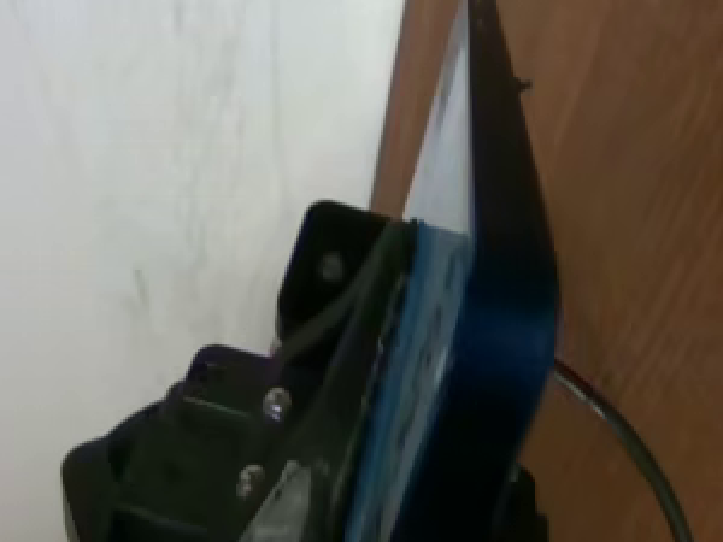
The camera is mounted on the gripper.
I'd like to know the distance between pixel (671,278) and pixel (90,285). (Unit: m) Return JSON.
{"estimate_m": 0.331}
I'd like to know the distance between pixel (647,83) and pixel (34,352). (Unit: m) Return JSON.
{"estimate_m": 0.384}
I'd like to know the distance between pixel (268,273) and pixel (136,95). (Unit: m) Return JSON.
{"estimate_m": 0.181}
What's the distance to pixel (268,273) from the camera position? (Unit: m) Return JSON.
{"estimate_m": 0.564}
Answer this for the image: pixel (647,83) closer to the camera than pixel (136,95)? Return JSON.
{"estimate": true}
Which of pixel (671,278) or pixel (557,432) is the shorter distance from the camera? Return JSON.
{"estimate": "pixel (671,278)"}
What is the depth value of pixel (90,285)? (Unit: m) Return JSON.
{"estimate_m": 0.481}
